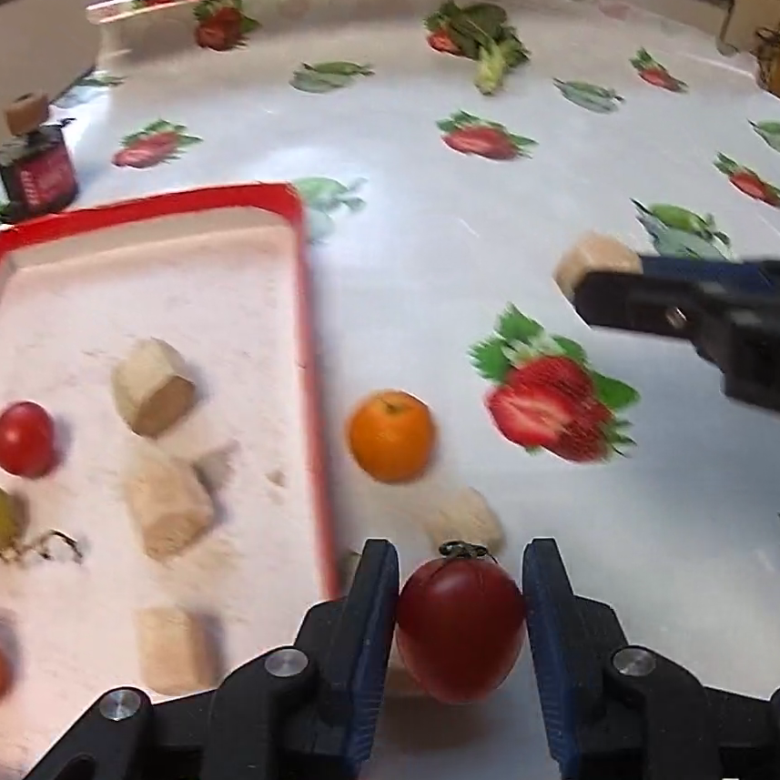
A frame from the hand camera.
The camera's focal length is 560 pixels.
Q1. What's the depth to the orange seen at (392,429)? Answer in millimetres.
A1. 207 mm

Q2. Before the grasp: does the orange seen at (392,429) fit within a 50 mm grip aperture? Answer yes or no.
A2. yes

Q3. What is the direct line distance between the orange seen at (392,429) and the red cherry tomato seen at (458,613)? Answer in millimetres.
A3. 103 mm

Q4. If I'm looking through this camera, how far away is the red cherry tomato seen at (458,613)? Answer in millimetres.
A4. 113 mm

